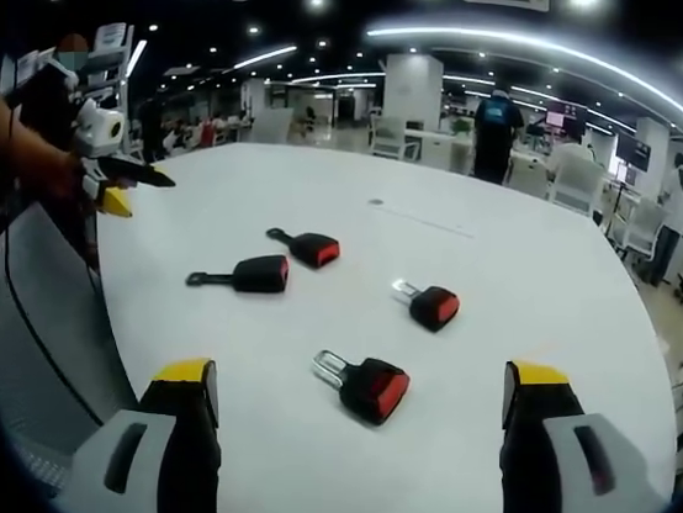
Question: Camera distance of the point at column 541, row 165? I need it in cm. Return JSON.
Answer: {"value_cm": 219.2}

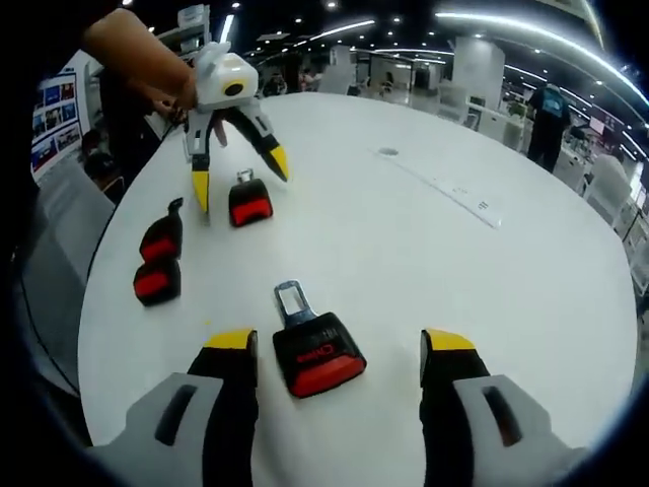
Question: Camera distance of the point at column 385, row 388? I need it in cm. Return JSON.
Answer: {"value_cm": 11.6}

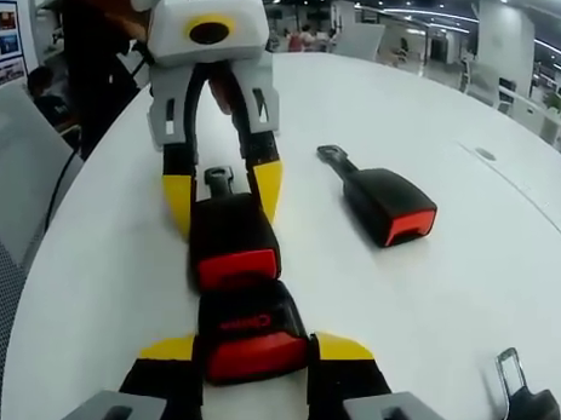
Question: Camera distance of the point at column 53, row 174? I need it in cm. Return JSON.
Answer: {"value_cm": 25.2}

